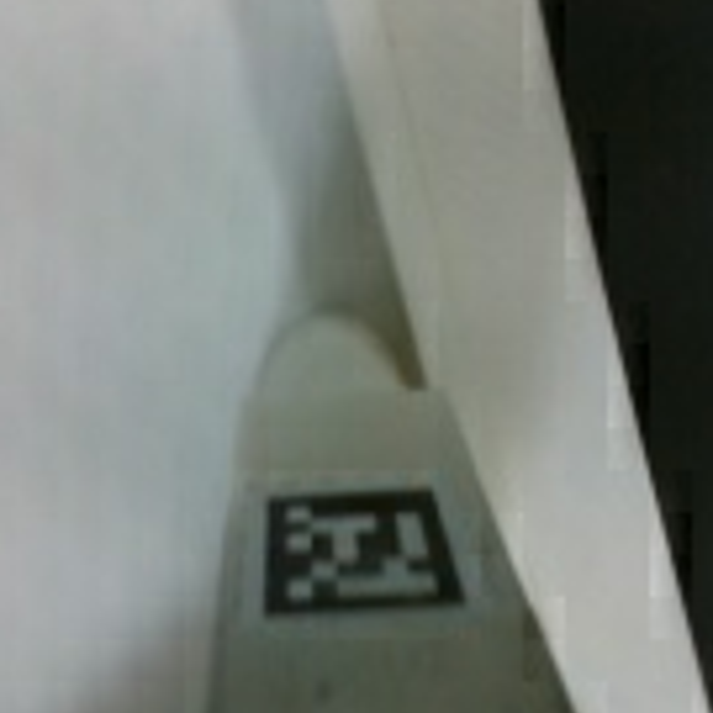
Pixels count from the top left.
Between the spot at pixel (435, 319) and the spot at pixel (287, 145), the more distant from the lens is the spot at pixel (287, 145).
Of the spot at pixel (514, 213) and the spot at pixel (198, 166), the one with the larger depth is the spot at pixel (198, 166).
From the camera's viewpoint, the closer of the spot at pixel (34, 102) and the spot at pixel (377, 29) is the spot at pixel (377, 29).
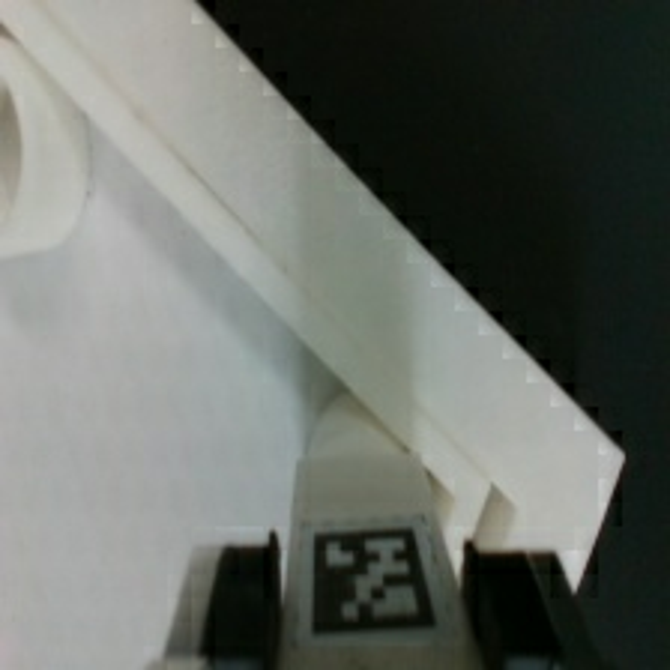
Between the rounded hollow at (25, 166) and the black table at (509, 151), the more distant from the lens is the black table.
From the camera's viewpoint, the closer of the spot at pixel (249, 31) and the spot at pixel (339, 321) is the spot at pixel (339, 321).
